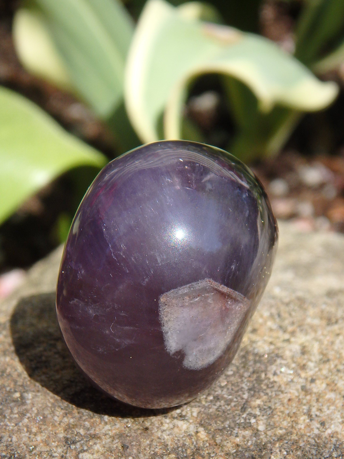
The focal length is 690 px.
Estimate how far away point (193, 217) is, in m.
0.108
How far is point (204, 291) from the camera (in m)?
0.108
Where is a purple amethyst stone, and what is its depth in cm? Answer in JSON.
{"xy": [164, 271], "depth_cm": 10.6}
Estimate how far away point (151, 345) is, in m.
0.109
